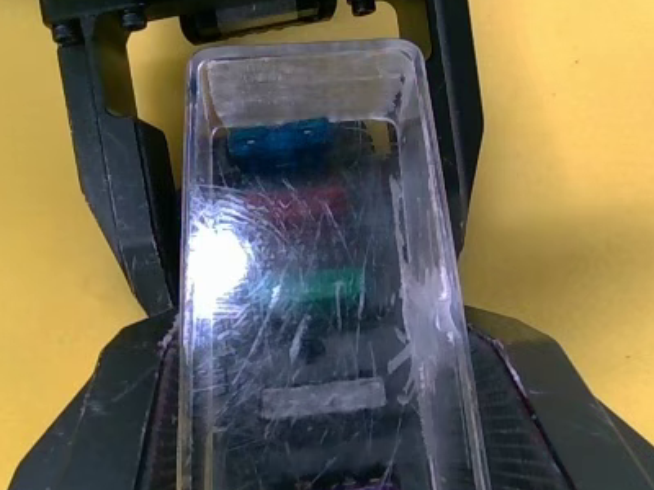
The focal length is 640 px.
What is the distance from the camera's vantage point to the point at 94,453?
62mm

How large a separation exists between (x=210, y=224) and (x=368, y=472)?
44 mm

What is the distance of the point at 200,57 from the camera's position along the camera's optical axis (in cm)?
10.1

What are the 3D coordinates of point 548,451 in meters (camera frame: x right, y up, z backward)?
(0.022, -0.021, -0.066)

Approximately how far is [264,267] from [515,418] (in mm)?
43

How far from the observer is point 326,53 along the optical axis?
10.1 cm

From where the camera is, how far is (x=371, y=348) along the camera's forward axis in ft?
0.31

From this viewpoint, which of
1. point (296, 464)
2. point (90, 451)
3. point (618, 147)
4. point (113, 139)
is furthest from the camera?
point (618, 147)

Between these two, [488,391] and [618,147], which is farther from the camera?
[618,147]

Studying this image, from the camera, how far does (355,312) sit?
0.317ft

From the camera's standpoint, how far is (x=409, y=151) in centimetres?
10.7

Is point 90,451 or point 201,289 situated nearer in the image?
point 90,451

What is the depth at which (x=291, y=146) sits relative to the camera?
0.11 meters

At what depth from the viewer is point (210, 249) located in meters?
0.10

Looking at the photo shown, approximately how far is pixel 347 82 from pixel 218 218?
0.098 feet

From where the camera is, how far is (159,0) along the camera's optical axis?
12.3 cm

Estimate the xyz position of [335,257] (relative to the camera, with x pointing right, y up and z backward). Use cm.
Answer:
(0.1, -0.2, -10.0)

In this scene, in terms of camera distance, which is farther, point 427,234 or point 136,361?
point 427,234

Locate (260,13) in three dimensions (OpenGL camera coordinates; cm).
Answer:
(-1.5, 5.0, -14.1)

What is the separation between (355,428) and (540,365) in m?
0.03

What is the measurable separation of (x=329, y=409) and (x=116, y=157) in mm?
65

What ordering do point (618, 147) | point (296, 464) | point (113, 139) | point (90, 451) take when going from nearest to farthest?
point (90, 451) → point (296, 464) → point (113, 139) → point (618, 147)

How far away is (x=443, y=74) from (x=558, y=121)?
0.136 ft
